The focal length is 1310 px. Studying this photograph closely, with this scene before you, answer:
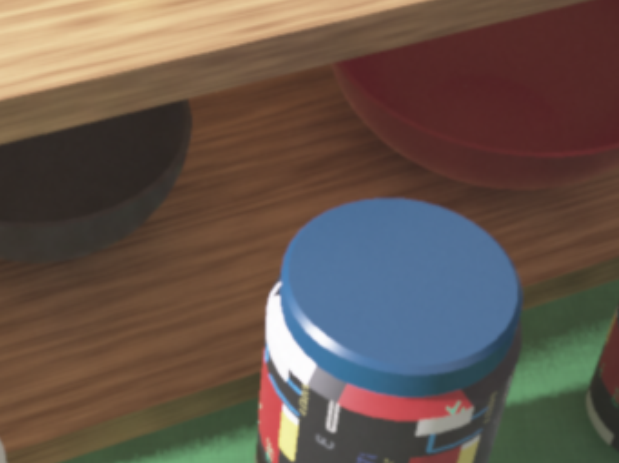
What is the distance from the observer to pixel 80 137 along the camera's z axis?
646 millimetres

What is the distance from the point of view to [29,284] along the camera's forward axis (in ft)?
1.93

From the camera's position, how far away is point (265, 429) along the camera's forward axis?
45.9 cm

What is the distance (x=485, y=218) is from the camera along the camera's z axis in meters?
0.64

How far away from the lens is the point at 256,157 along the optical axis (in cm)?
66.1

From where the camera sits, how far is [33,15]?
43.4 cm

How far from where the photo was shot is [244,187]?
2.111 ft

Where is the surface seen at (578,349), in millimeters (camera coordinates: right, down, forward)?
(123, 54, 609)

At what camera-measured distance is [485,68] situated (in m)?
0.72

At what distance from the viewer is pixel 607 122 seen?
683 millimetres
